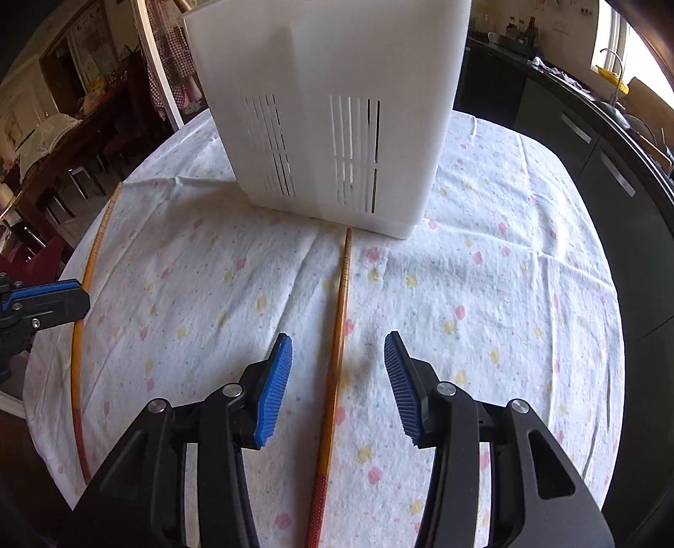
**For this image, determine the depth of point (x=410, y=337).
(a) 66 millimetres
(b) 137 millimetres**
b

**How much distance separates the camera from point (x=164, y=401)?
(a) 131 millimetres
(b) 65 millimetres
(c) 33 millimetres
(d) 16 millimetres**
b

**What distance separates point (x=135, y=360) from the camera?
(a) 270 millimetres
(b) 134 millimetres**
b

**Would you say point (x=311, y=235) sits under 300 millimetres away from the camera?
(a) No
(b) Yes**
b

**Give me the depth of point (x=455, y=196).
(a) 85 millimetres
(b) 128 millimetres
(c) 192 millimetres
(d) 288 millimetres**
c

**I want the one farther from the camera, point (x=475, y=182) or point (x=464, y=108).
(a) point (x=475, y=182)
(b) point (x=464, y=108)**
b

